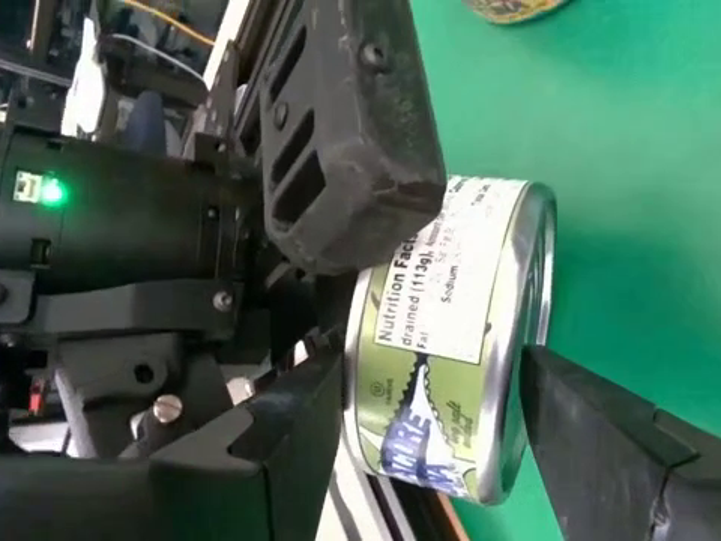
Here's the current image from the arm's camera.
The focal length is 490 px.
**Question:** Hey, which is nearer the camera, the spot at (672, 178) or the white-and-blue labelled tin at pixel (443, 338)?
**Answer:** The white-and-blue labelled tin at pixel (443, 338)

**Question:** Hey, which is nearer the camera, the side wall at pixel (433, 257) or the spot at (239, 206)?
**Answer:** The side wall at pixel (433, 257)

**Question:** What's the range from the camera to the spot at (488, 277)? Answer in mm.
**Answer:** Roughly 95 mm

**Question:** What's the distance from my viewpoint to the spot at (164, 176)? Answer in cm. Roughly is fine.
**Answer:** Roughly 12 cm

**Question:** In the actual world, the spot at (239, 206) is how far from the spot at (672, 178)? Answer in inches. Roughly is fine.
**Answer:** Roughly 5 in

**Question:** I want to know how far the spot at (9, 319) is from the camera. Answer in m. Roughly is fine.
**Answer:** Roughly 0.11 m

